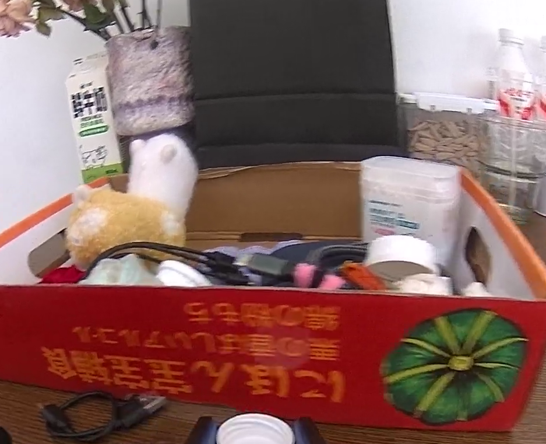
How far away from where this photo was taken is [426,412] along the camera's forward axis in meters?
0.162

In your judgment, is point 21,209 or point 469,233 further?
point 21,209

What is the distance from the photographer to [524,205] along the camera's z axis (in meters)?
0.423

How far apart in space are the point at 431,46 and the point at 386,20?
13.2 cm

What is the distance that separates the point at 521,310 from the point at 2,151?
974 millimetres

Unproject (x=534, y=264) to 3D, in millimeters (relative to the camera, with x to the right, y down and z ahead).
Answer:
(111, 12, 160)

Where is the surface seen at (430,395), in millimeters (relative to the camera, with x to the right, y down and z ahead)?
(65, 68, 158)

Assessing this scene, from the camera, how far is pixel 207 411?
18.8 cm

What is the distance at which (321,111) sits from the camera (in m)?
0.504

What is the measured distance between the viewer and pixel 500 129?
43.9cm

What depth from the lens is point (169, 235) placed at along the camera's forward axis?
0.320 meters

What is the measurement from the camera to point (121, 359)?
0.184 metres

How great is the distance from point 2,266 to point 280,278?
198mm

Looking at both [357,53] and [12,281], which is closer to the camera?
[12,281]

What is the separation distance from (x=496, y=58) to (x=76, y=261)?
53.6 cm

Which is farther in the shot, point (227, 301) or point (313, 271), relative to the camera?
point (313, 271)

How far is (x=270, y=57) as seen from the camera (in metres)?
0.505

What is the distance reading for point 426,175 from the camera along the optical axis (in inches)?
10.38

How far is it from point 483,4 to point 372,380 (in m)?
0.558

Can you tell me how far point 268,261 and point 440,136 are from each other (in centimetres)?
35.2

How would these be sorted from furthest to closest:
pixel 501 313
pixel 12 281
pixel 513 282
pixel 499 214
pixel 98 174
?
pixel 98 174 → pixel 12 281 → pixel 499 214 → pixel 513 282 → pixel 501 313

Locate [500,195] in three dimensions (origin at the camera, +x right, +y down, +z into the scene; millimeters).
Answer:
(248, -41, 434)

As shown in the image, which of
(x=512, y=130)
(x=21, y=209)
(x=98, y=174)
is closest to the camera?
(x=512, y=130)
